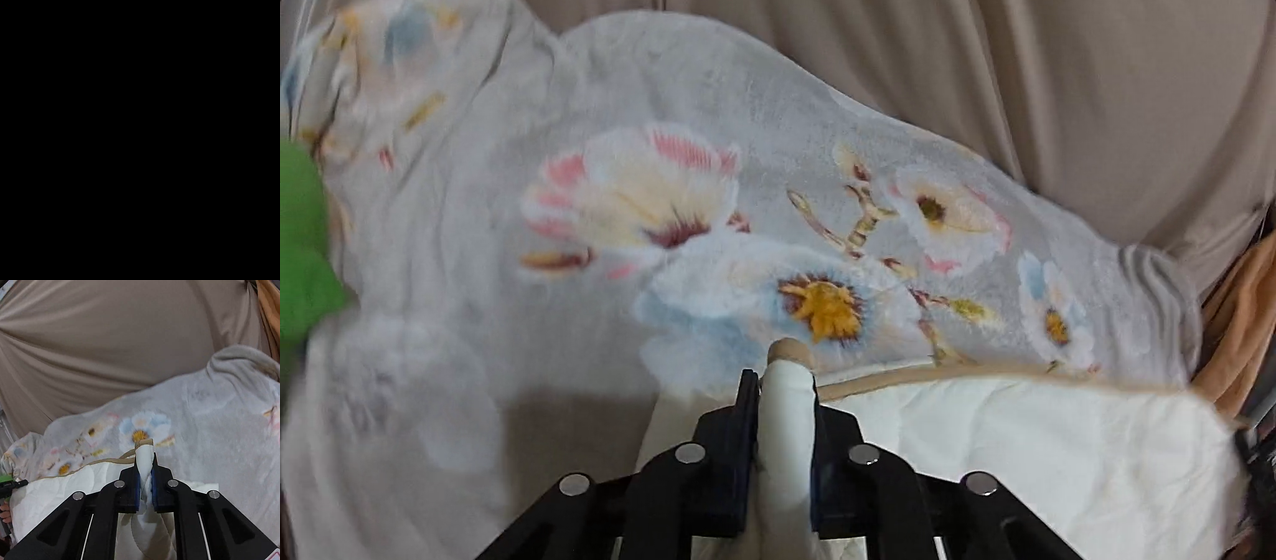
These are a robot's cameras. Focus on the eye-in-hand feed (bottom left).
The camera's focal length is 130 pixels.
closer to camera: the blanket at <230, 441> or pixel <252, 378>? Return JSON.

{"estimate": "blanket at <230, 441>"}

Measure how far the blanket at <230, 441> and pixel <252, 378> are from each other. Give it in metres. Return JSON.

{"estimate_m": 0.24}

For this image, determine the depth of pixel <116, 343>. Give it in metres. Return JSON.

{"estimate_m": 0.44}

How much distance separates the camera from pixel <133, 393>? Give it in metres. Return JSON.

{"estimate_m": 0.58}

